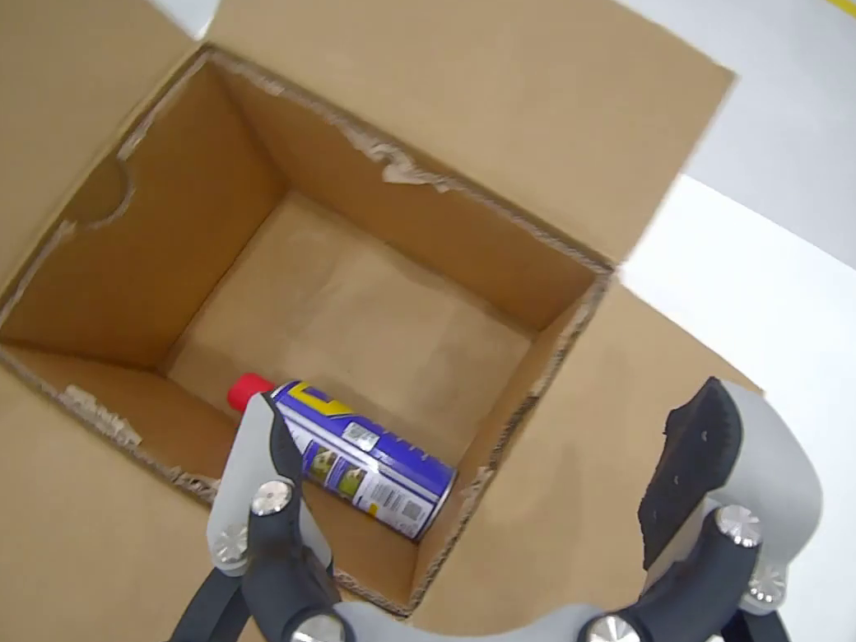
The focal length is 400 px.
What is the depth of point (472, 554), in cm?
21.9
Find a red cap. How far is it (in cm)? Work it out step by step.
Pixel: (257, 380)
Edges: (228, 404), (262, 378)
Span in pixels = √((262 − 228)² + (404 − 378)²) = 43 px
True span ≈ 3.3 cm
Distance = focal length × true span ÷ span in pixels = 400 × 3.3 ÷ 43 = 30.7 cm
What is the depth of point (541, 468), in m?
0.225
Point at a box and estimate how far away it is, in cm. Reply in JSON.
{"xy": [396, 181], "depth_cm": 26.4}
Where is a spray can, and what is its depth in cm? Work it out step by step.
Pixel: (360, 462)
Edges: (315, 482), (356, 413)
Span in pixels = √((356 − 315)² + (482 − 413)²) = 80 px
True span ≈ 6.0 cm
Distance = focal length × true span ÷ span in pixels = 400 × 6.0 ÷ 80 = 30.0 cm
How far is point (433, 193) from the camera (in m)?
0.260
